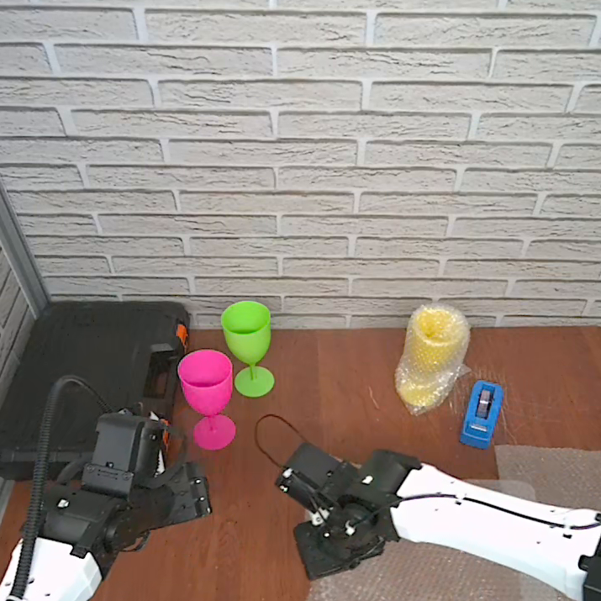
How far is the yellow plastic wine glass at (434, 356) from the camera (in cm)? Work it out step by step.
True size ~ 18.8 cm
Endpoints: (425, 408), (443, 305)
Size in pixels = sqrt((443 - 425)**2 + (408 - 305)**2) = 105 px
Focal length ~ 610 px
Depth = focal length * true size / size in pixels = 610 * 18.8 / 105 = 109.2 cm
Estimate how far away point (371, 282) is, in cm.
117.9
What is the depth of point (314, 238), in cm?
110.5
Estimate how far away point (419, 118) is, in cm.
93.2
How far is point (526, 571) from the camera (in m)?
0.513
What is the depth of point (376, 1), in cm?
80.6
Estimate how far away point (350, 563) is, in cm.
74.2
